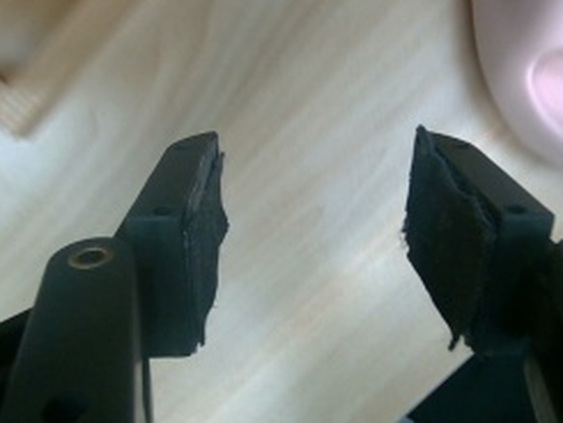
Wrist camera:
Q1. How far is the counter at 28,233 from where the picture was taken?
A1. 28.7 centimeters

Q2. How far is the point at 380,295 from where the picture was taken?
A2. 29.4 centimeters

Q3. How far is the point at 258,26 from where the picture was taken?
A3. 26.6 centimeters

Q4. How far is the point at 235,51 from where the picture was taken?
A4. 26.8 centimeters

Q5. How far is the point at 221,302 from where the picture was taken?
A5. 29.4 centimeters

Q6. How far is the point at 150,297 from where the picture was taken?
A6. 8.4 centimeters

